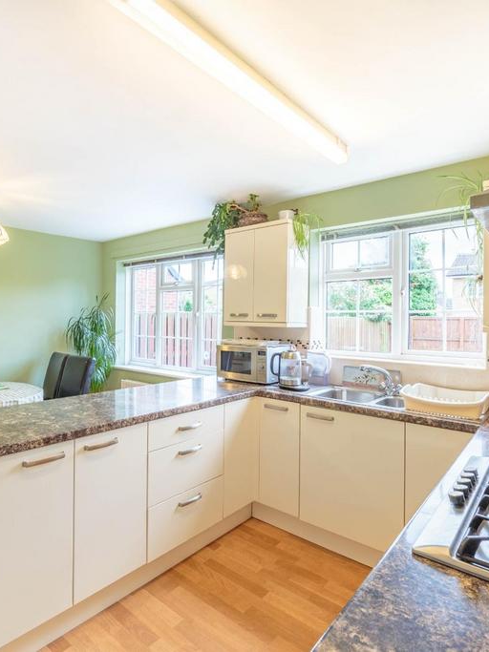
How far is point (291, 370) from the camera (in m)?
2.748
